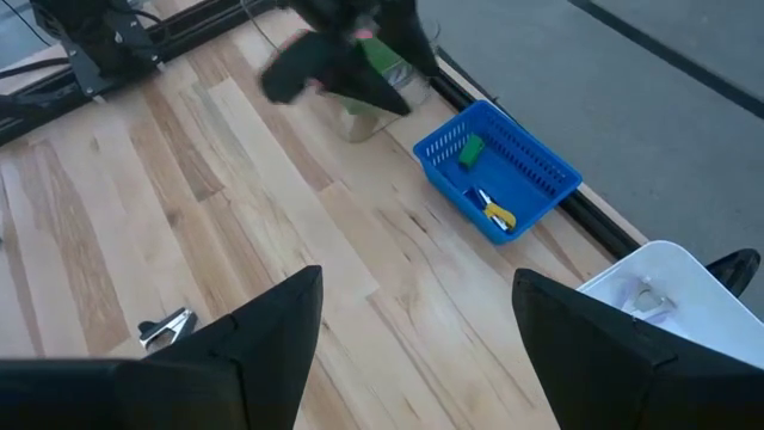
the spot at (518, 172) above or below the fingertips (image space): above
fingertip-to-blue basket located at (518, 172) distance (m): 0.404
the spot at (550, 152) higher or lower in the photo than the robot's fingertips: higher
